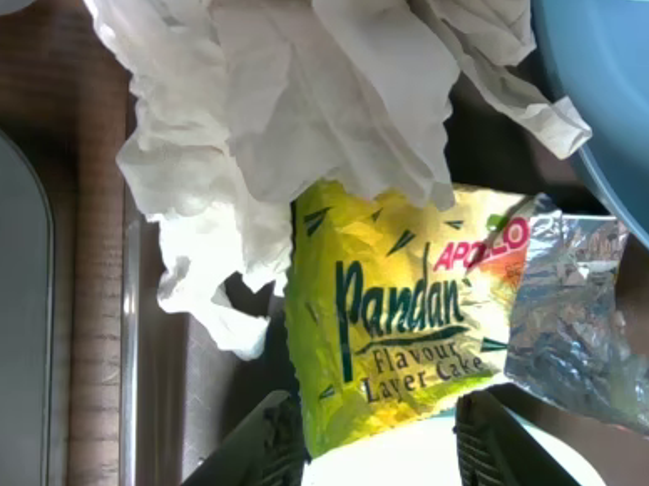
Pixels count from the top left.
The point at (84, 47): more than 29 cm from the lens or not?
Nope
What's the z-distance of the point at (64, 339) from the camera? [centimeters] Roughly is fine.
16 cm
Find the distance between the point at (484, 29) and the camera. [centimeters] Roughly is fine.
10 cm
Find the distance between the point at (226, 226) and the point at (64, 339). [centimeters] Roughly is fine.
7 cm
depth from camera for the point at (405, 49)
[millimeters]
89 mm
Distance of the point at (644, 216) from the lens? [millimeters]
131 mm
